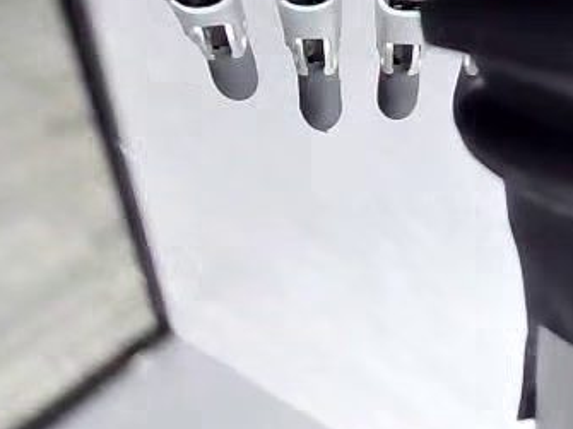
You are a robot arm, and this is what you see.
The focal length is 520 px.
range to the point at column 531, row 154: 0.07 m
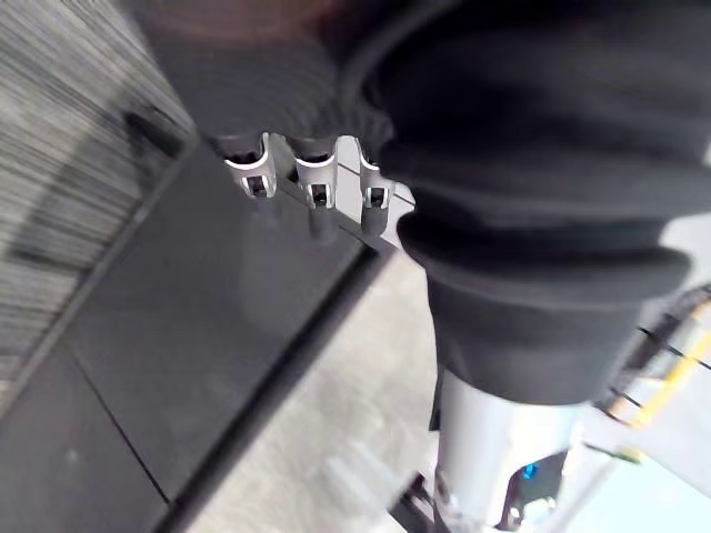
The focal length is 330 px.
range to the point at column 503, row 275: 0.06 m
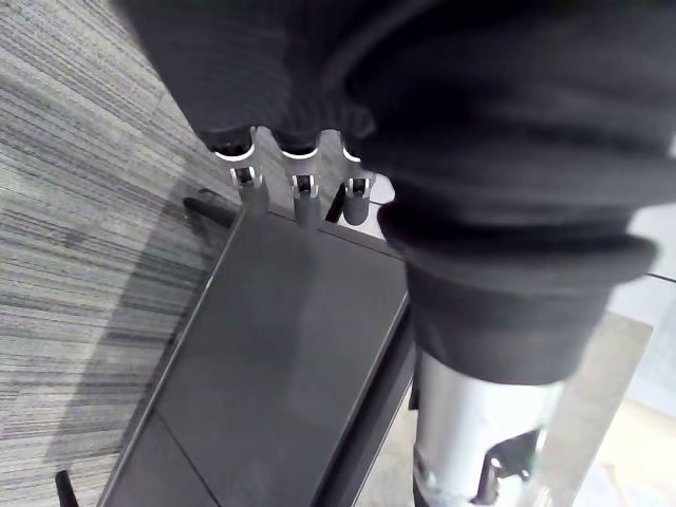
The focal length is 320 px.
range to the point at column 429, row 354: 0.07 m
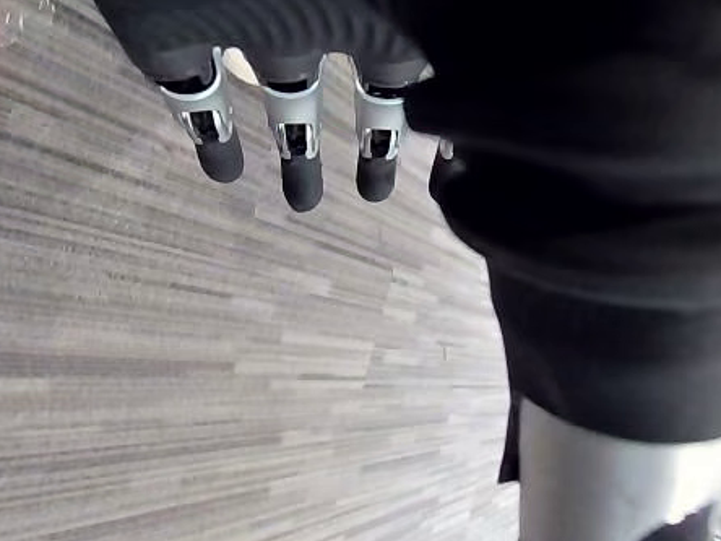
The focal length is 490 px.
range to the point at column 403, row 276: 1.18 m
